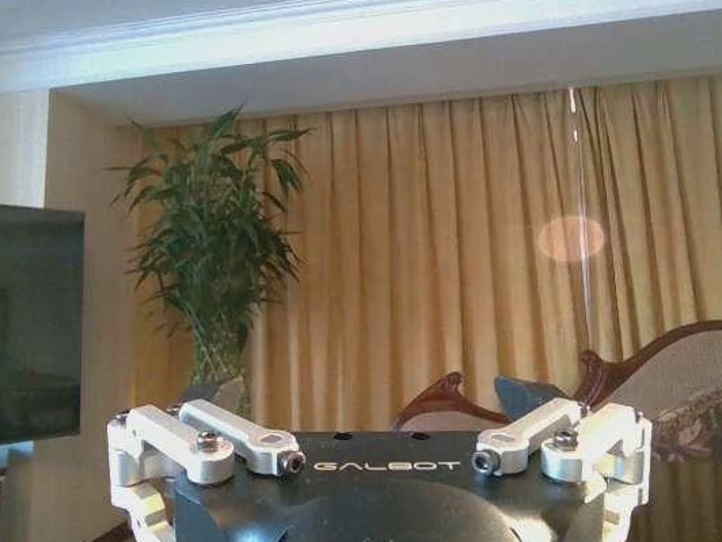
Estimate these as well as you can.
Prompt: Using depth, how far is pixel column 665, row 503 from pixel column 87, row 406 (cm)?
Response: 257.8 centimetres.

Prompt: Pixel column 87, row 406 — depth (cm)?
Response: 262.1 centimetres.

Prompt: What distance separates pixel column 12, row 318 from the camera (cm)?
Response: 206.2 centimetres.

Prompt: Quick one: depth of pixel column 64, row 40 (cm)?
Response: 241.0 centimetres.

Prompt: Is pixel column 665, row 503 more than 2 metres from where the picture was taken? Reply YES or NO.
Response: NO.

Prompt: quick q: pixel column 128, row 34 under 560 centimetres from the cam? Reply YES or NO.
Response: YES.

